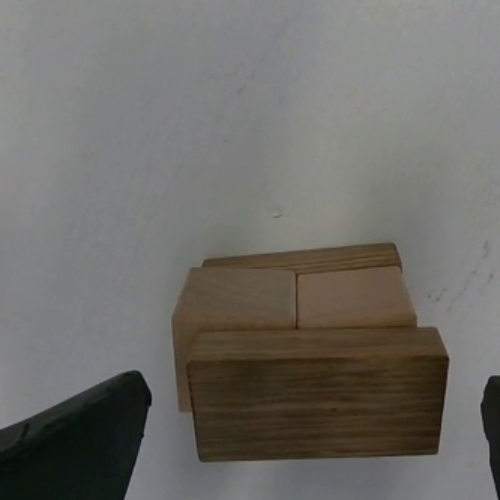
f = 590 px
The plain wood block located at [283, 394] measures 0.031m across.
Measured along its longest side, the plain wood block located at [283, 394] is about 0.058m.
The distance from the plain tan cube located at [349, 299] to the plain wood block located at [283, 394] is 0.033m.
